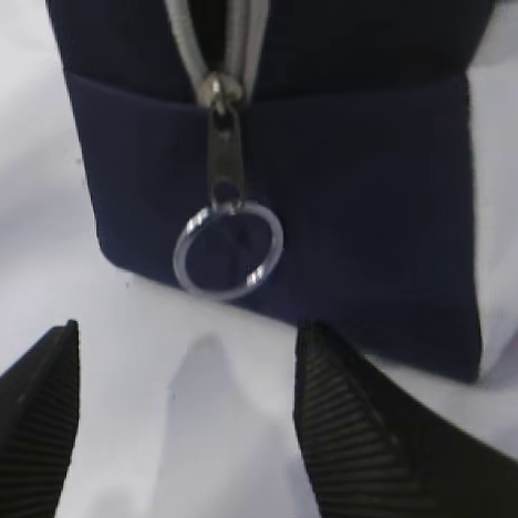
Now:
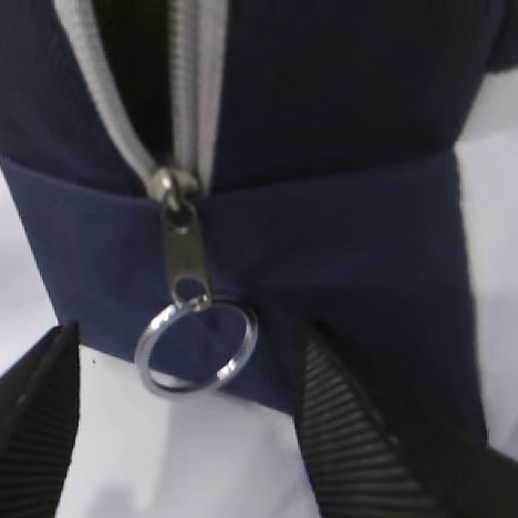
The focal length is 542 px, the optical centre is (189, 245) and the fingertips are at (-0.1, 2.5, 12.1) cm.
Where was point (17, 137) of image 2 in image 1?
[85, 49]
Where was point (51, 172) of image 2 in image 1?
[112, 82]
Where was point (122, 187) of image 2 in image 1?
[175, 95]
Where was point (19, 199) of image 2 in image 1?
[78, 111]
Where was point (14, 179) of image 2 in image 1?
[77, 90]
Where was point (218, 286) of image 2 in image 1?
[251, 192]
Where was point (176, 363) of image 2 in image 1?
[207, 272]
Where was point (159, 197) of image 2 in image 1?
[208, 101]
